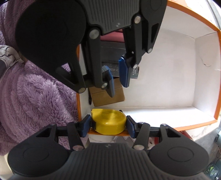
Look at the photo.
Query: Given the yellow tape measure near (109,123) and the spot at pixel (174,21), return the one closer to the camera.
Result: yellow tape measure near (109,123)
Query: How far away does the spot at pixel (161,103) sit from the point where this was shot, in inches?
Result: 9.9
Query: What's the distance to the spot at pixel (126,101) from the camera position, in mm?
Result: 256
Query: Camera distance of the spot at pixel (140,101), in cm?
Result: 25.5
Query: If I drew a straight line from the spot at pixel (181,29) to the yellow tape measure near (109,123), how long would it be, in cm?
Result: 30.6
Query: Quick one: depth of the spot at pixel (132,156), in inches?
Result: 1.9
